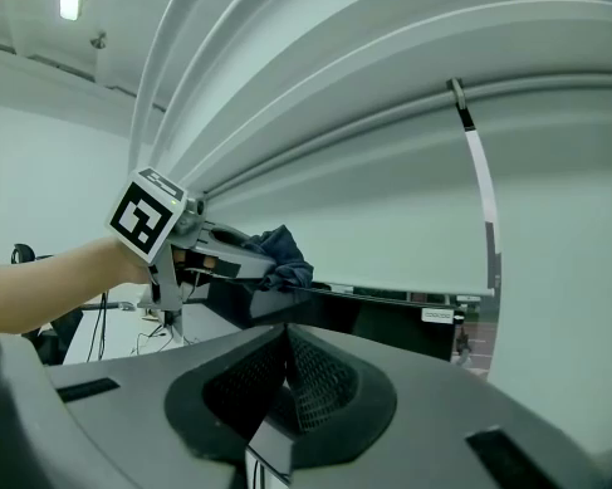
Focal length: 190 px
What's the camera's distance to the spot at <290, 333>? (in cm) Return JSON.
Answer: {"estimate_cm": 10.3}
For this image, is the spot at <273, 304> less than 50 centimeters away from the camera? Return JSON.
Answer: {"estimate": true}
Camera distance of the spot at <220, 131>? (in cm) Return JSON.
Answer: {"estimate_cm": 100.1}
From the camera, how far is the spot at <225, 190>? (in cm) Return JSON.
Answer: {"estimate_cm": 133.1}
